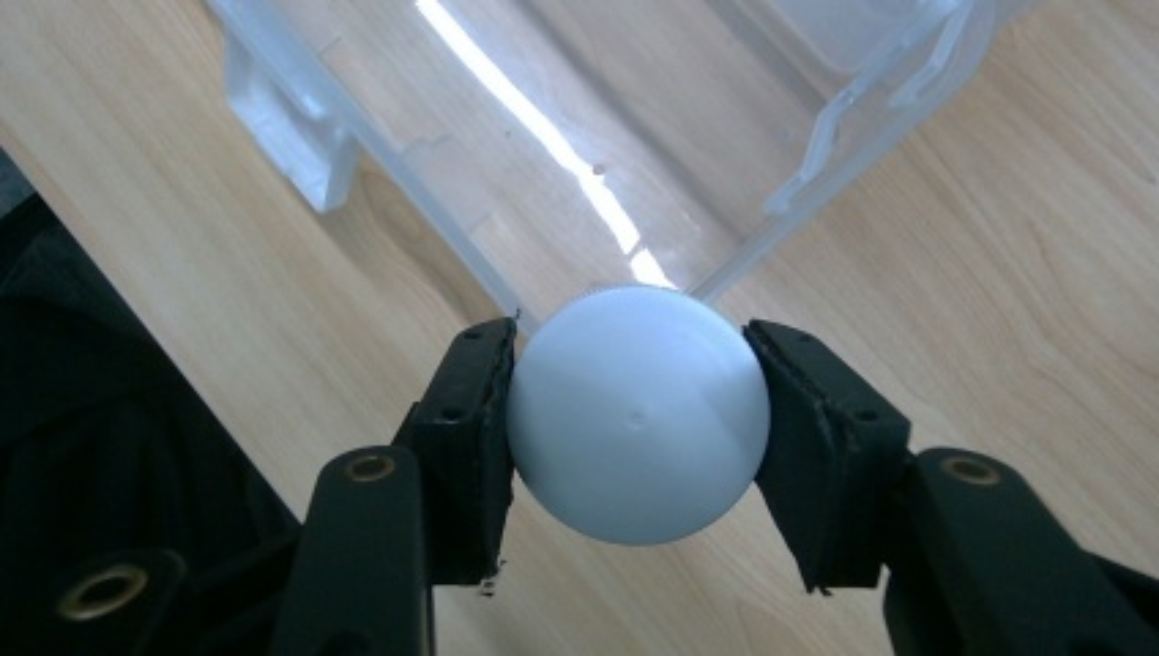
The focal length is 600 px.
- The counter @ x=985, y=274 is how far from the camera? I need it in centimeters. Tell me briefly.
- The counter @ x=985, y=274 is at a depth of 28.1 cm.
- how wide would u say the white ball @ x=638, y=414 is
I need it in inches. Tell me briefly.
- For the white ball @ x=638, y=414, the width is 1.5 in.
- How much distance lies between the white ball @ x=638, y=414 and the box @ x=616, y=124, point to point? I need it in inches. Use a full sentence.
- Measured point to point, the white ball @ x=638, y=414 and the box @ x=616, y=124 are 9.4 in apart.
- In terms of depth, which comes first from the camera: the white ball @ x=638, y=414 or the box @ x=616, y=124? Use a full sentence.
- The nearer to the camera, of the white ball @ x=638, y=414 and the box @ x=616, y=124, is the white ball.
